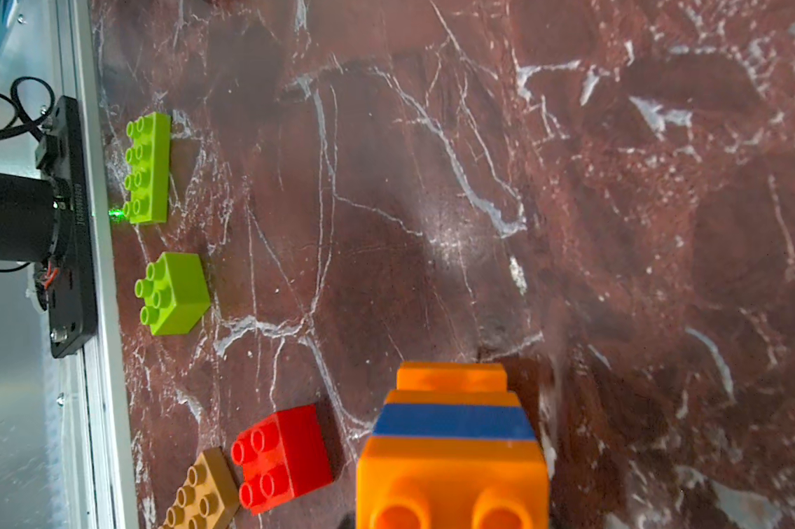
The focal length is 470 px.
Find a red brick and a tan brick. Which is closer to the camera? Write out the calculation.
Red brick: at (281, 457), depth ≈ 18.6 cm
Tan brick: at (195, 513), depth ≈ 24.0 cm
Depths: 18.6 < 24.0
Closer to the camera: red brick
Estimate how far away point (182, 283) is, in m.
0.252
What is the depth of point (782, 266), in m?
0.108
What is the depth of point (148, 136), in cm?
29.5
